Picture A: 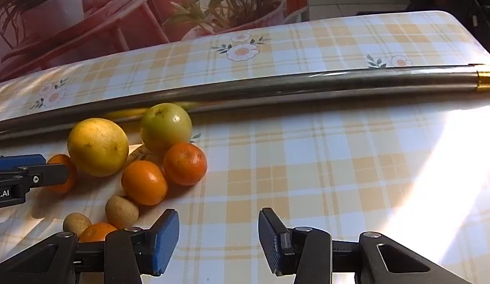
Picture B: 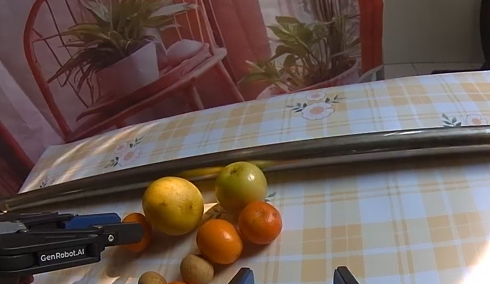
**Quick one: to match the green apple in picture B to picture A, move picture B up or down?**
up

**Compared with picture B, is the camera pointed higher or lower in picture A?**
lower

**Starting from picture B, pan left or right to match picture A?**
right

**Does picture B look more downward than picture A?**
no

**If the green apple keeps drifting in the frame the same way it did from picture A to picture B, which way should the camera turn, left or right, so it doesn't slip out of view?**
right

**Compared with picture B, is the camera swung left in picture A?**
no

